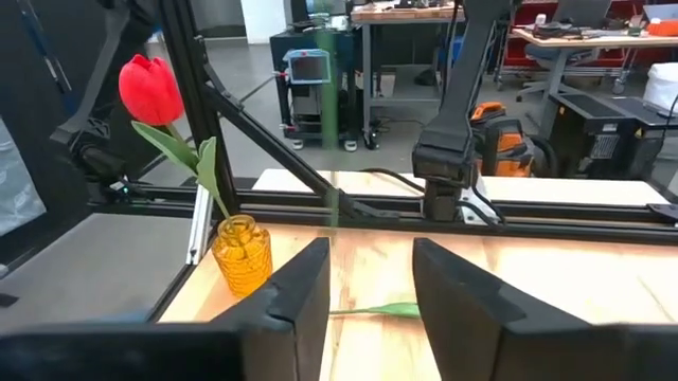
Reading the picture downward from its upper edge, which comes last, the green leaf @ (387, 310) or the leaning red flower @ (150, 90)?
the green leaf
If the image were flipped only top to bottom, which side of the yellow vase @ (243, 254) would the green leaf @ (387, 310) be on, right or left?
right
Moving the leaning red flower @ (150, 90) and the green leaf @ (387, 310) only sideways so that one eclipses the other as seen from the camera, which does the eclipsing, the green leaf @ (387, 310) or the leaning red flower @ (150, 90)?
the leaning red flower
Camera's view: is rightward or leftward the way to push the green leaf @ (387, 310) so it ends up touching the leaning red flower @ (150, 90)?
leftward
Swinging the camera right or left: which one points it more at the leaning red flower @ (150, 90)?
left
